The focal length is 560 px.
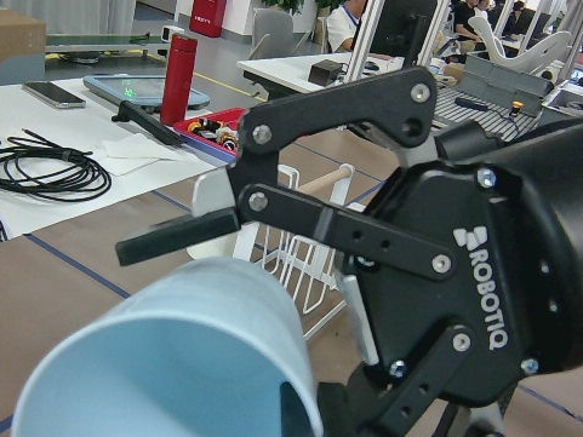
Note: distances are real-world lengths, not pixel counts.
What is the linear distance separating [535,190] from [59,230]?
69.7 centimetres

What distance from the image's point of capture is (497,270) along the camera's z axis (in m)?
0.177

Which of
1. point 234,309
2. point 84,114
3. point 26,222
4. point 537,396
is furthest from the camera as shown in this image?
point 84,114

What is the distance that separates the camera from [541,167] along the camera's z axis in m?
0.169

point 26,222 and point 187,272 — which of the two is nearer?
point 187,272

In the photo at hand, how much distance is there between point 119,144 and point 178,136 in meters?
0.140

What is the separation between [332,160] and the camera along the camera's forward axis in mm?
1276

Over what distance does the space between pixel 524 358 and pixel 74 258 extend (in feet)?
2.054

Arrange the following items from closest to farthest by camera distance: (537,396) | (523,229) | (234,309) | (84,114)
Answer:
1. (234,309)
2. (523,229)
3. (537,396)
4. (84,114)

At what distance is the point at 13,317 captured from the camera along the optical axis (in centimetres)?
58.3

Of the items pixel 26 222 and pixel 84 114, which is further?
pixel 84 114

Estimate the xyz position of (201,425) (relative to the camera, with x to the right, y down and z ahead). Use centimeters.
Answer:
(-3.1, 7.3, 19.6)

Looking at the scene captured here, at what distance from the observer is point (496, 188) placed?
17.6 centimetres

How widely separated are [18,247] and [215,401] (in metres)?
0.581

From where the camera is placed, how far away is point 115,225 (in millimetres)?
794

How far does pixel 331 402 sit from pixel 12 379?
0.468 metres

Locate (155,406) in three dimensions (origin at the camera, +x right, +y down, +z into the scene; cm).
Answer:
(-4.7, 6.6, 19.6)

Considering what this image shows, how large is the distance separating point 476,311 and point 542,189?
43 millimetres

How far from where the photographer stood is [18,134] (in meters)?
1.147

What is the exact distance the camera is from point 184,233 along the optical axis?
162mm

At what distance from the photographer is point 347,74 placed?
1402mm

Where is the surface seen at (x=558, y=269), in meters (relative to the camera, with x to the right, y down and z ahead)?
(0.075, 0.014, 0.160)

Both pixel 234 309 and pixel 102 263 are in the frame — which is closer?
pixel 234 309
